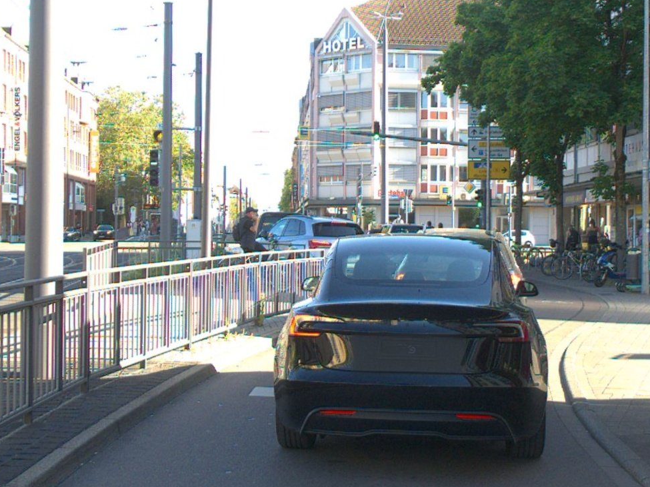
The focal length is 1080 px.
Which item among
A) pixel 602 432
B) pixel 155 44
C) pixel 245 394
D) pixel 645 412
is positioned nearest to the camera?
pixel 602 432

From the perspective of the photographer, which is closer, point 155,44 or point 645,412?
point 645,412

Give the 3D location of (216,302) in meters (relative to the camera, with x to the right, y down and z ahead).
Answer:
(-1.27, 0.65, 12.54)

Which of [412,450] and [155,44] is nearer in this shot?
[412,450]

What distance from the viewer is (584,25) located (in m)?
30.5

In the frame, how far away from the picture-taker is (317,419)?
671cm

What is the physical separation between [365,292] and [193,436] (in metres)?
1.93

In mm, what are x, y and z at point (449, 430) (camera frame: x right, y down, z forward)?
(760, 1086, 6565)

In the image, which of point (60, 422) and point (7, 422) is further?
point (60, 422)

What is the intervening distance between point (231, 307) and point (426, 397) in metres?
6.77

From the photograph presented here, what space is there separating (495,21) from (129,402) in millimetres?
27540

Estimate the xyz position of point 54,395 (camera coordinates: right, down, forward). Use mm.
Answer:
(-1986, 1063, 7944)

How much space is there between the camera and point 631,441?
301 inches

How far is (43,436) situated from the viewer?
7.08 meters

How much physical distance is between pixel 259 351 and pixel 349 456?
5.92 m

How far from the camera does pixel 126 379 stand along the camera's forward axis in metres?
9.66

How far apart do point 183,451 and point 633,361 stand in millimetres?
6577

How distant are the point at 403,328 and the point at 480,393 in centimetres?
60

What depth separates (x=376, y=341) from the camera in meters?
6.32

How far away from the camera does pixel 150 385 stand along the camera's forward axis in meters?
9.37

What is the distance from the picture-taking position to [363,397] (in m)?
6.67

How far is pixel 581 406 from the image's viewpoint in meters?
9.22

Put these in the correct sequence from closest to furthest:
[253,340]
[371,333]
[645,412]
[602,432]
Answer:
[371,333] → [602,432] → [645,412] → [253,340]
